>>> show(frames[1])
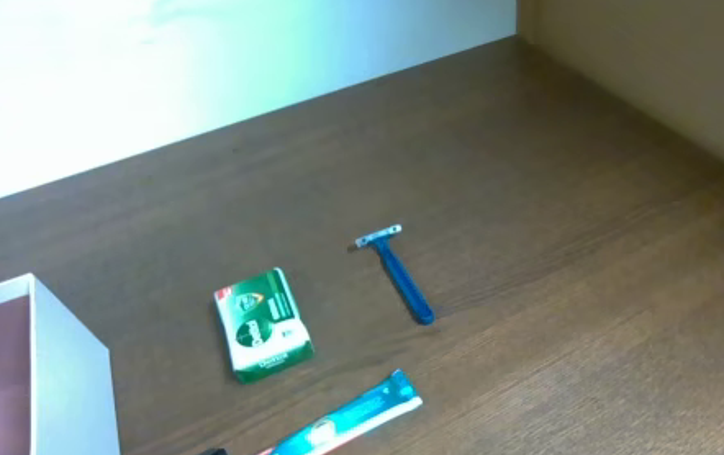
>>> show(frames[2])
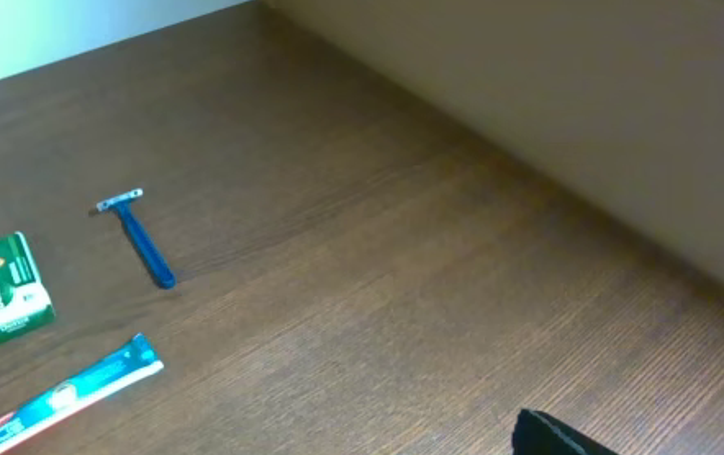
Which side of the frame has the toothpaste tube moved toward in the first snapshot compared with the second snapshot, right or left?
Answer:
Right
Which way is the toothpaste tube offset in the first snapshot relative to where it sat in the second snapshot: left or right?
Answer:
Right
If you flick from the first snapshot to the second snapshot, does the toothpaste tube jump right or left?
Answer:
Left
